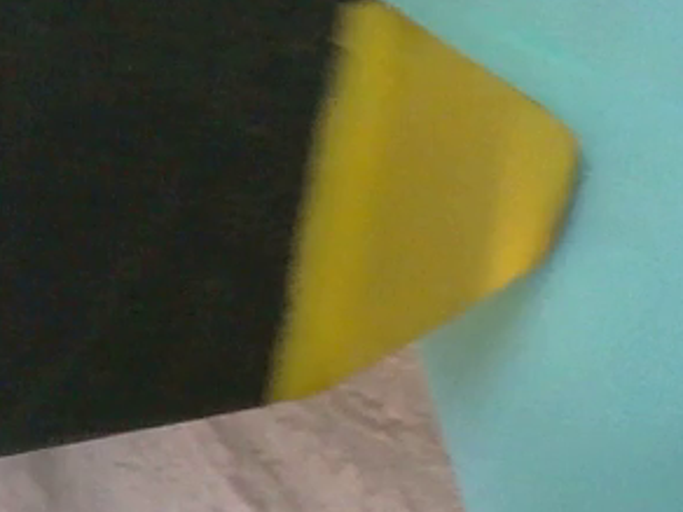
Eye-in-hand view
Q: Camera distance of pixel column 312, row 267? Round it. Use a full sentence.
A: From the lens, pixel column 312, row 267 is about 0.08 m away.
Q: Of pixel column 642, row 248 and pixel column 97, row 344, which one is farther from the camera? Use a full sentence.
A: Measured from the camera, the farther of pixel column 97, row 344 and pixel column 642, row 248 is pixel column 642, row 248.
Q: Please tell me the depth of pixel column 136, row 160 as seen from the camera. Round it. Use a full sentence.
A: The camera is separated from pixel column 136, row 160 by 0.07 m.
